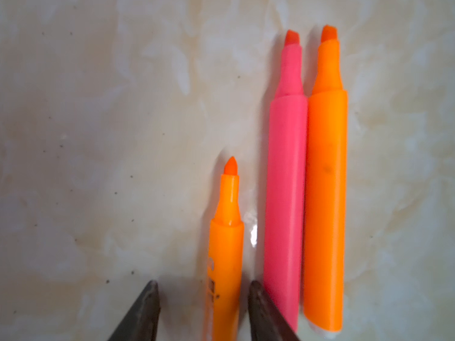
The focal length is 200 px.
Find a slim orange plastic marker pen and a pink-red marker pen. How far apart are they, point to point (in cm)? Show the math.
Slim orange plastic marker pen: pixel (226, 246), depth ≈ 8.5 cm
Pink-red marker pen: pixel (285, 199), depth ≈ 8.6 cm
Gap in the image plane ≈ 3.1 cm
Depth gap = 8.6 - 8.5 = 0.1 cm
Straight-line distance = √(gap in the image plane² + depth gap²) = √(3.1² + 0.1²) = 3.1 cm
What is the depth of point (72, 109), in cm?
9.1
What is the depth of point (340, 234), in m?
0.09
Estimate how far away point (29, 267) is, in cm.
9.6
